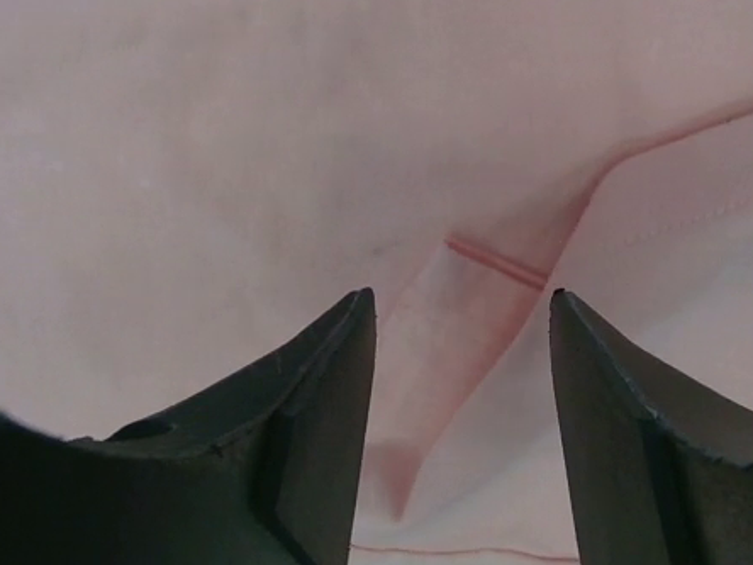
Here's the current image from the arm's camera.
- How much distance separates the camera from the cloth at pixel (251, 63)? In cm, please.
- 18.4 cm
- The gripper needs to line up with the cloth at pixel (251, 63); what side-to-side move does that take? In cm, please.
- Left: 5.8 cm
